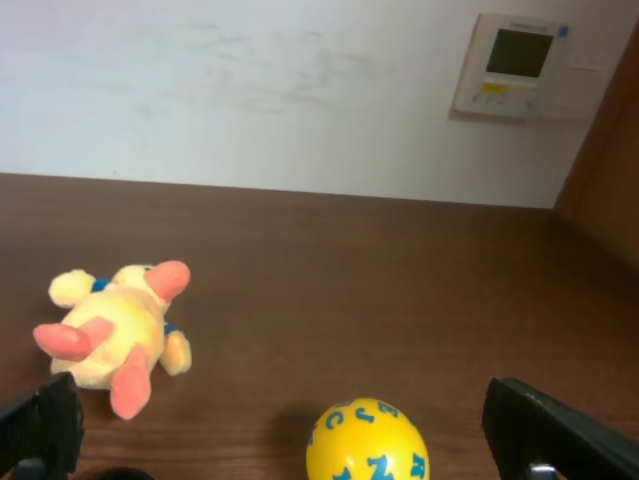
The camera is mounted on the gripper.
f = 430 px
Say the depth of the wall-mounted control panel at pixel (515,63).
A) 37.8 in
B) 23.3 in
B
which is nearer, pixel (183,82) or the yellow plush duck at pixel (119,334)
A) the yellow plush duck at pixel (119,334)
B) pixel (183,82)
A
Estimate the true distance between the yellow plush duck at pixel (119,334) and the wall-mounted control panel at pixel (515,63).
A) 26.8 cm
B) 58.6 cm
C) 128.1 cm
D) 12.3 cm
B
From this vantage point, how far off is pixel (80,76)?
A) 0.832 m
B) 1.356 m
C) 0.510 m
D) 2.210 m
C
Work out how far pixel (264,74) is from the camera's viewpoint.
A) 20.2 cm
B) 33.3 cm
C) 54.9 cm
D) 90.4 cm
C
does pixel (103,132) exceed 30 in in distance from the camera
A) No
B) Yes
A
